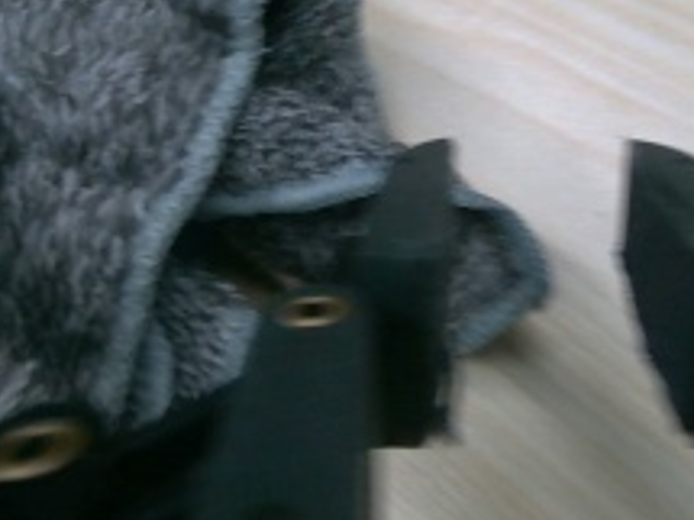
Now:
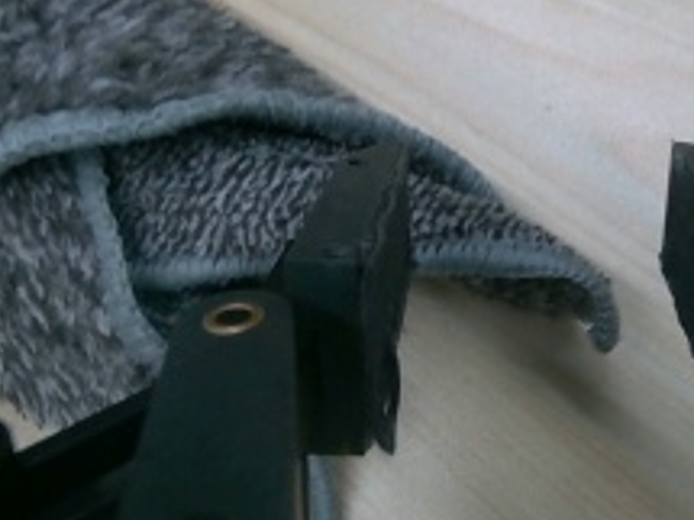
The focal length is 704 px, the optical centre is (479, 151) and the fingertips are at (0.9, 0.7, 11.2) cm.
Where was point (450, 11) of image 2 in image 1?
[499, 103]
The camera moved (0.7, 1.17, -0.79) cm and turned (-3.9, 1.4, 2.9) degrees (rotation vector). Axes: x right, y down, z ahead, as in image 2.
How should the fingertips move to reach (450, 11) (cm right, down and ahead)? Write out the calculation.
Same point in image 1: (499, 103)
Lens distortion: small
Without the rotation = (499, 103) rotated by (3.9, -1.4, -2.9) degrees = (478, 54)
Parallax in y = 54 - 11 = 43 px
Pixels from centre = 54 - 151 = -97 px
Depth = (focal length * move down - pixels from centre * move ahead) / parallax = (704 * 1.17 - (-97) * (-0.79)) / 43 = (823.68 - 76.63) / 43 = 747.05 / 43 = 17.4 cm
Right of the camera = (x - centre x) * depth / focal length = (450 - 479) * 17.4 / 704 = -0.7 cm
Down from the camera = (y - centre y) * depth / focal length = (11 - 151) * 17.4 / 704 = -3.5 cm
From the fingertips = (right, down, depth) - fingertips = (-0.7, -3.5, 17.4) - (0.9, 0.7, 11.2) = (-1.6, -4.2, 6.2) cm
If I closed now, would that point be between the fingertips? no
